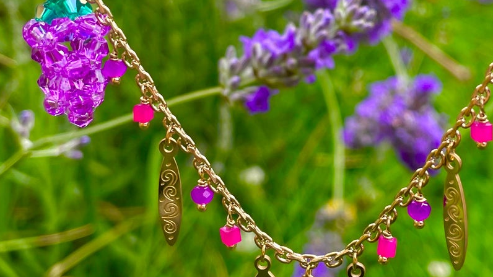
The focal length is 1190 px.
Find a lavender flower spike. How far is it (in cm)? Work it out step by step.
Pixel: (292, 52)
Opposite edges: (223, 90), (372, 8)
Span in pixels = √((372 - 223)² + (90 - 8)²) = 170 px
Physical span ≈ 4.1 cm
Depth = focal length × physical span / span in pixels = 1190 × 4.1 / 170 = 28.7 cm
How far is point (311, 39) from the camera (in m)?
0.28
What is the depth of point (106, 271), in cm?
40.0
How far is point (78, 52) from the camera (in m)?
0.24
